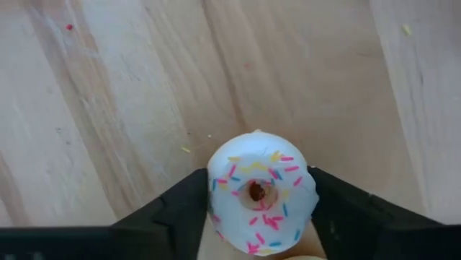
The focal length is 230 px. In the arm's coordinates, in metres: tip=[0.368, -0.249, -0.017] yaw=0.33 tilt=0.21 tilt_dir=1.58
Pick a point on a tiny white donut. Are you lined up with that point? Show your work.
Tiny white donut: pixel (263, 195)
Where the gripper would land: (253, 173)
Gap right in the picture: about 0.001 m
Gap up in the picture: about -0.003 m
Picture right, in the arm's axes = (cos(yaw), sin(yaw)) = (cos(0.33), sin(0.33)) = (0.946, 0.324)
Picture up, in the arm's axes = (-sin(yaw), cos(yaw)) = (-0.324, 0.946)
Move = gap right * picture right + gap up * picture up = 0.001 * (0.946, 0.324) + (-0.003) * (-0.324, 0.946) = (0.002, -0.003) m
Target = tip + move = (0.368, -0.249) + (0.002, -0.003) = (0.370, -0.252) m
Length of the move = sqrt(0.002^2 + (-0.003)^2) = 0.004 m
Lined up (within 0.02 m)? 0.004 < 0.02, so yes
